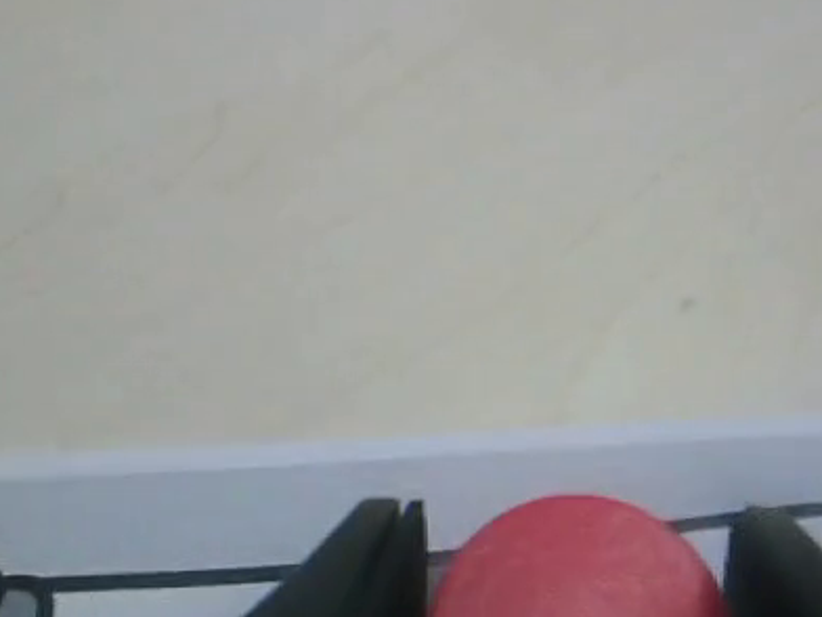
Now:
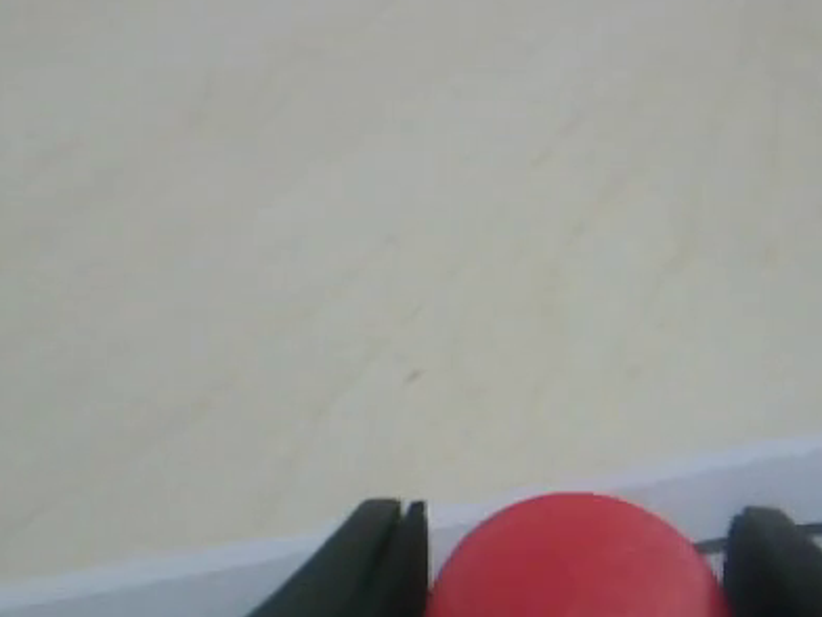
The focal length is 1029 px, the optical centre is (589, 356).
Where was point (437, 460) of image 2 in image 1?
[717, 383]
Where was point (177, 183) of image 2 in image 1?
[484, 86]
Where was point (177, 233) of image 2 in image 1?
[485, 136]
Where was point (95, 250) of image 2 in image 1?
[413, 143]
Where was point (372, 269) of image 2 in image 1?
[660, 192]
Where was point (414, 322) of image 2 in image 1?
[698, 248]
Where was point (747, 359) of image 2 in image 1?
out of view
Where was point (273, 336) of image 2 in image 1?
[572, 246]
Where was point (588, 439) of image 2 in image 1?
out of view
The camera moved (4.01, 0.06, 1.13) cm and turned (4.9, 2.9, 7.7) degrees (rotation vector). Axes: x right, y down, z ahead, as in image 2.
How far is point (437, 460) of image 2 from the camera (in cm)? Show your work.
In image 1: (717, 383)
Lens distortion: small
Corrected for the turn = (717, 383) rotated by (-4.9, -2.9, -7.7) degrees = (673, 457)
Shift in x = 673 - 437 = 236 px
Pixels from centre = 673 - 589 = 84 px
Depth = (focal length * move right - pixels from centre * move ahead) / shift = (1029 * 4.01 - 84 * 1.13) / 236 = (4126.29 - 94.92) / 236 = 4031.37 / 236 = 17.1 cm
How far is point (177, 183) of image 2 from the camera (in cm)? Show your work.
In image 1: (484, 86)
Lens distortion: small
Corrected for the turn = (484, 86) rotated by (-4.9, -2.9, -7.7) degrees = (404, 196)
Shift in x = 404 - 177 = 227 px
Pixels from centre = 404 - 589 = -185 px
Depth = (focal length * move right - pixels from centre * move ahead) / shift = (1029 * 4.01 - (-185) * 1.13) / 227 = (4126.29 - (-209.05)) / 227 = 4335.34 / 227 = 19.1 cm
